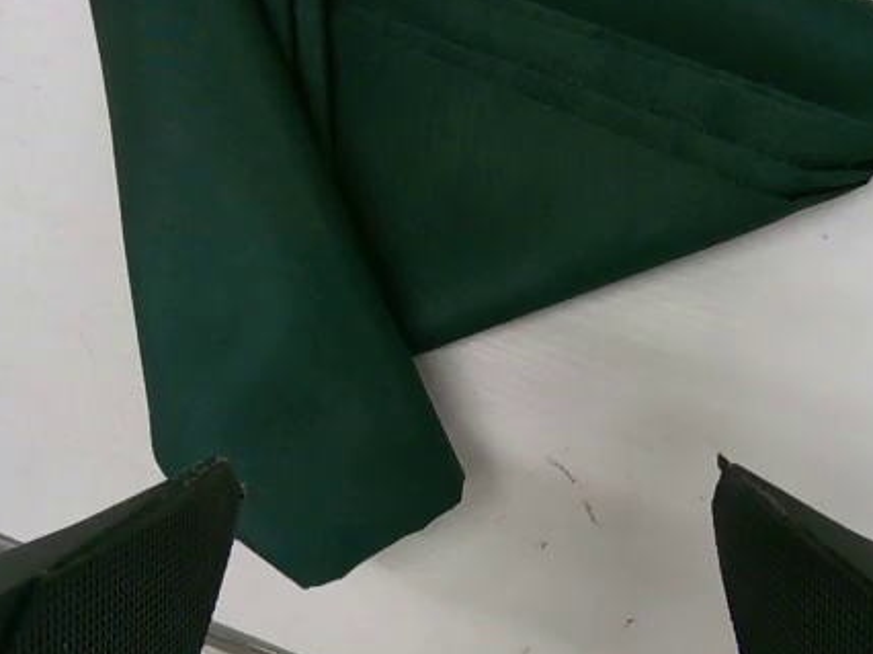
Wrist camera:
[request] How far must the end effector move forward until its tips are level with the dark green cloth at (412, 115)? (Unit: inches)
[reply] ~7.4 inches
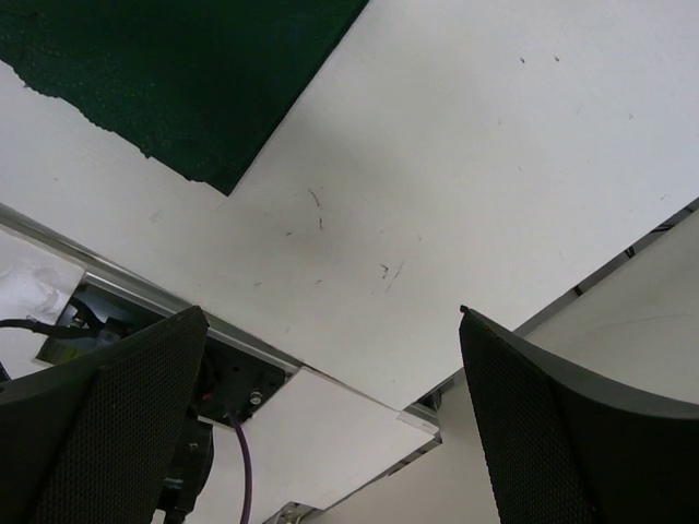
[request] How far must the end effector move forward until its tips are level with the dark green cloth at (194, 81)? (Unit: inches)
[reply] ~6.3 inches
